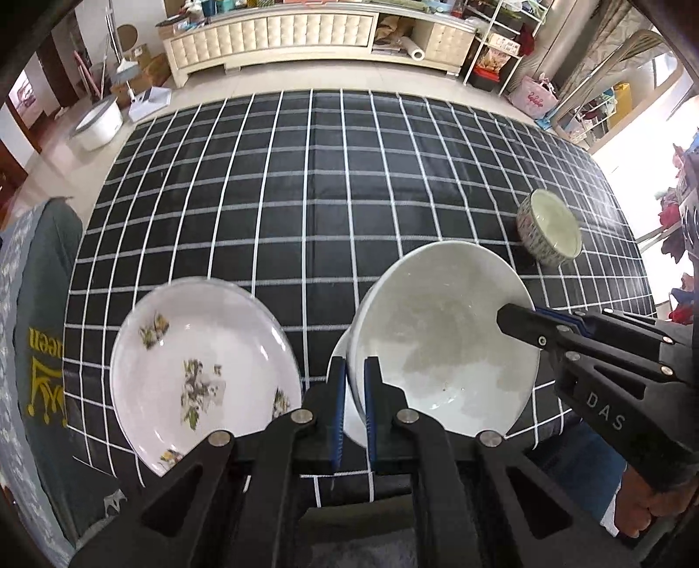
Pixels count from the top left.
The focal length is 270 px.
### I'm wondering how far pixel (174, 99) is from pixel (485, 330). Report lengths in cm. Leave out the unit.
171.0

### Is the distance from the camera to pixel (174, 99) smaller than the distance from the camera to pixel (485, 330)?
Nope.

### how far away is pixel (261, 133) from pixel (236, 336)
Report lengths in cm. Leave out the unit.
28.6

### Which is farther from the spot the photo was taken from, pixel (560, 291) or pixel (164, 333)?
pixel (560, 291)

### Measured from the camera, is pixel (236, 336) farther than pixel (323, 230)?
Nope.

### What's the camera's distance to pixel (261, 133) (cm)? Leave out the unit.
31.7

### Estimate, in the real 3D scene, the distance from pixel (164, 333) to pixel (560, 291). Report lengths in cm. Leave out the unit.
47.9

